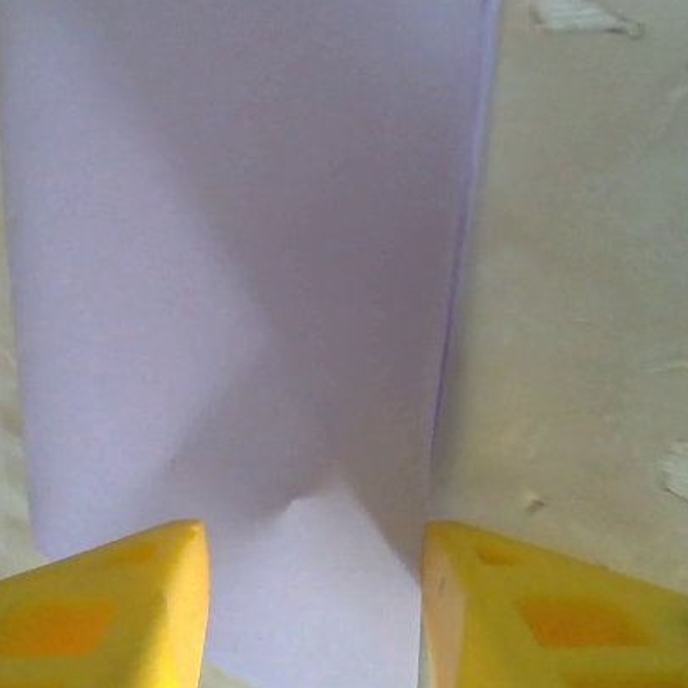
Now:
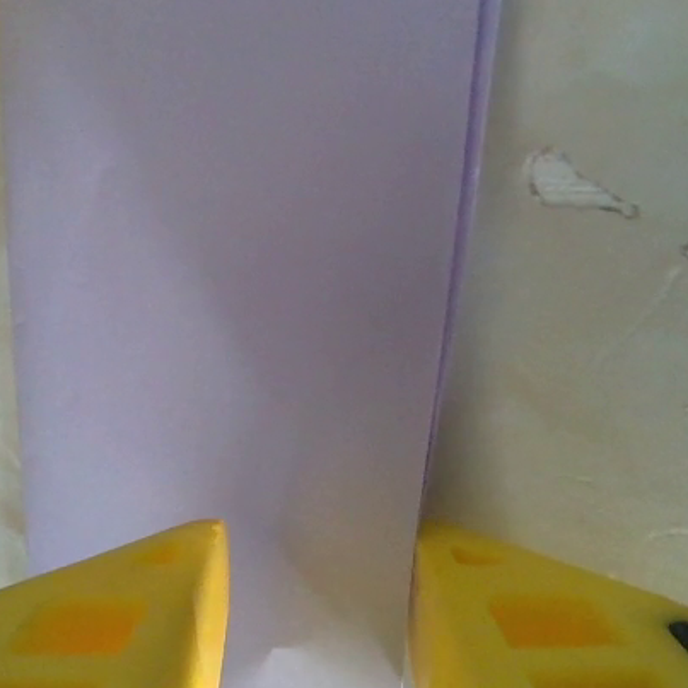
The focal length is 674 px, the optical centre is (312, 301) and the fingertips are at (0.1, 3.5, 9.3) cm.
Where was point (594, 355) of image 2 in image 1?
[596, 188]
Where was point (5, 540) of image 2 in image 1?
[4, 444]
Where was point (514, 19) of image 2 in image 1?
out of view
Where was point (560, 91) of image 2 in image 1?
out of view
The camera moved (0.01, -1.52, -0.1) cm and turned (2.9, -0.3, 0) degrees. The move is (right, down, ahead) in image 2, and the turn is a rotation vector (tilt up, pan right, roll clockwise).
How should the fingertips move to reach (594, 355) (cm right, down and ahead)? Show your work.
Same point in image 1: (596, 188)
Lens distortion: small
Without the rotation = (596, 188) rotated by (-2.9, 0.3, 0) degrees = (598, 223)
Parallax in y = 223 - 355 = -132 px
Pixels from centre = 223 - 301 = -78 px
Depth = (focal length · move down - pixels from centre · move ahead) / parallax = (674 · (-1.52) - (-78) · (-0.1)) / (-132) = (-1024.48 - 7.8) / (-132) = -1032.28 / (-132) = 7.8 cm
Right of the camera = (x - centre x) · depth / focal length = (594 - 312) · 7.8 / 674 = 3.3 cm
Down from the camera = (y - centre y) · depth / focal length = (355 - 301) · 7.8 / 674 = 0.6 cm
From the fingertips = (right, down, depth) - fingertips = (3.3, 0.6, 7.8) - (0.1, 3.5, 9.3) = (3.2, -2.9, -1.5) cm
Is that point where the fingertips would close? no
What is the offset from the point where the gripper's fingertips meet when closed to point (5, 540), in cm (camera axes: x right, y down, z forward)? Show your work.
Same point in image 1: (4, 444)
Lens distortion: small
Without the rotation = (4, 444) rotated by (-2.9, 0.3, 0) degrees = (5, 480)
Parallax in y = 480 - 540 = -60 px
Pixels from centre = 480 - 301 = 179 px
Depth = (focal length · move down - pixels from centre · move ahead) / parallax = (674 · (-1.52) - 179 · (-0.1)) / (-60) = (-1024.48 - (-17.9)) / (-60) = -1006.58 / (-60) = 16.8 cm
Right of the camera = (x - centre x) · depth / focal length = (5 - 312) · 16.8 / 674 = -7.7 cm
Down from the camera = (y - centre y) · depth / focal length = (540 - 301) · 16.8 / 674 = 6.0 cm
From the fingertips = (right, down, depth) - fingertips = (-7.7, 6.0, 16.8) - (0.1, 3.5, 9.3) = (-7.8, 2.5, 7.5) cm
Is that point where the fingertips would close? no
